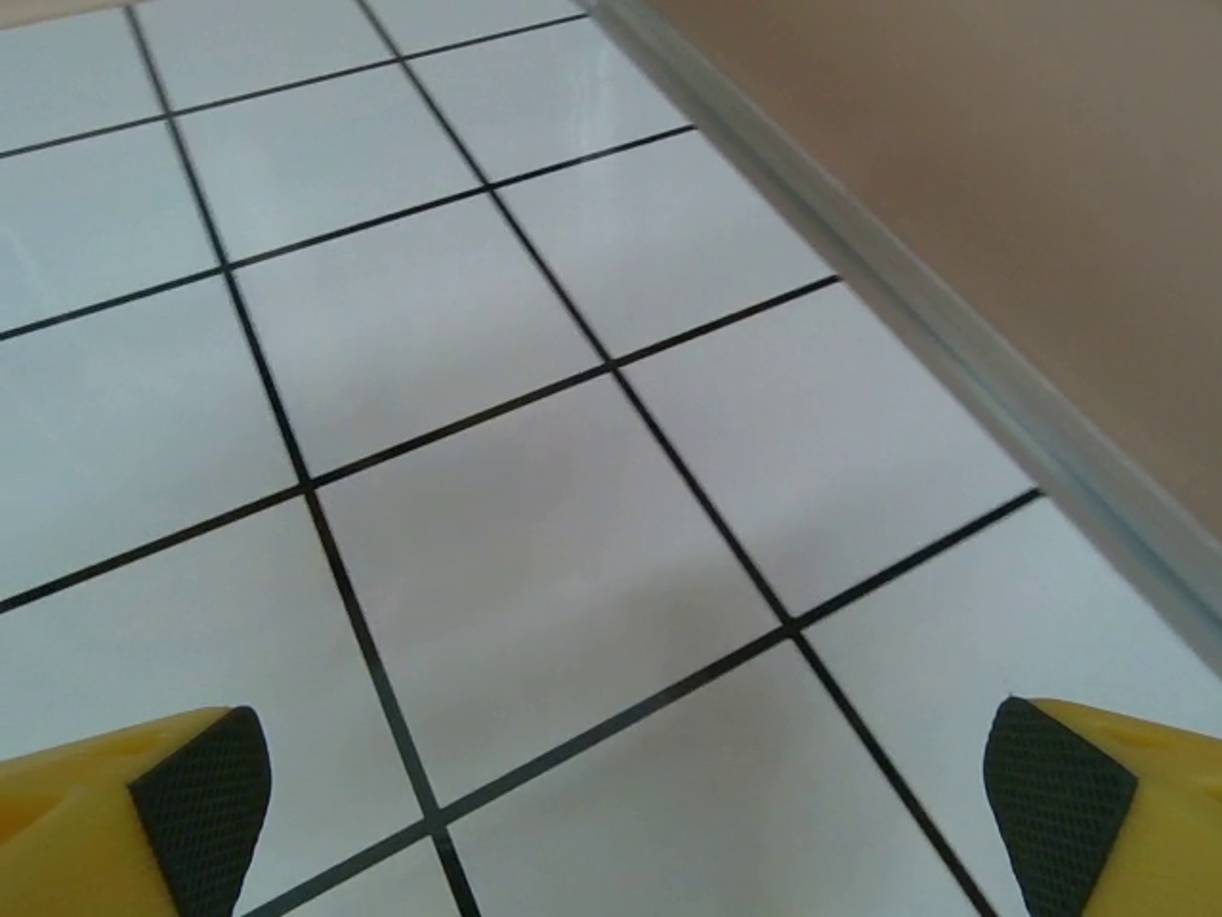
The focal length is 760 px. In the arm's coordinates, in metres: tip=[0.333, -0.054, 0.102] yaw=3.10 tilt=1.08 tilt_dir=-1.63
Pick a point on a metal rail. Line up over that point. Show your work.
Metal rail: pixel (919, 306)
Spot straight below the gripper: (614, 857)
Gap right in the image ≈ 0.110 m
Gap up in the image ≈ 0.174 m
Image right, in the arm's axes = (cos(yaw), sin(yaw)) = (cos(3.10), sin(3.10)) = (-0.999, 0.042)
Image up, in the arm's axes = (-sin(yaw), cos(yaw)) = (-0.042, -0.999)
Move = gap right × image right + gap up × image up = 0.110 × (-0.999, 0.042) + 0.174 × (-0.042, -0.999) = (-0.117, -0.169) m
Goal = tip + move = (0.333, -0.054) + (-0.117, -0.169) = (0.216, -0.223) m
Distance to move = √((-0.117)² + (-0.169)²) = 0.206 m
Already lined up (within 0.02 m)? 0.206 ≥ 0.02, so no
